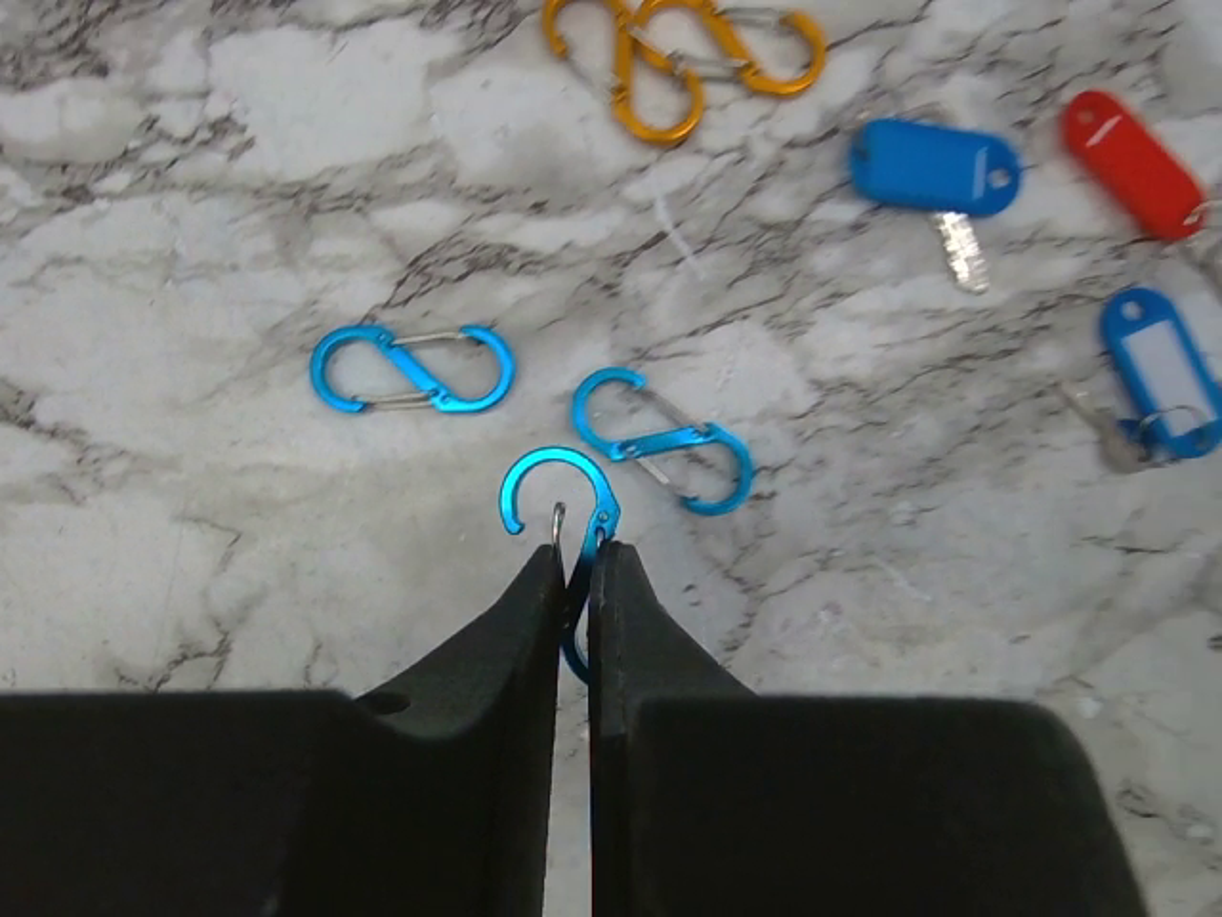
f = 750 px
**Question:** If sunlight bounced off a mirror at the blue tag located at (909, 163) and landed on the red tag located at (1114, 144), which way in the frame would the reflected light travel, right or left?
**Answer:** Right.

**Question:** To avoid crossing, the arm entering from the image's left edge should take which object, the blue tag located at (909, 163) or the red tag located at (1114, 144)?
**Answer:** The blue tag.

